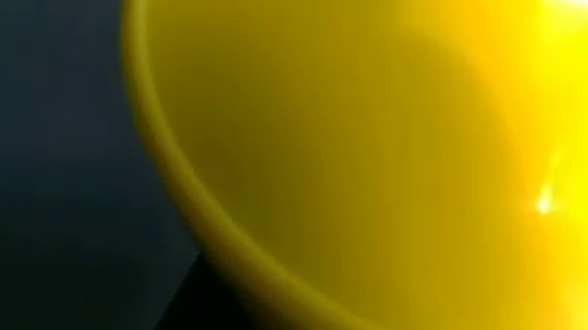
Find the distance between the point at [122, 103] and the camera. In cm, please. 28.9 cm
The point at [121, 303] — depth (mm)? 240 mm
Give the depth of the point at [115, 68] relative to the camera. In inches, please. 11.8 in
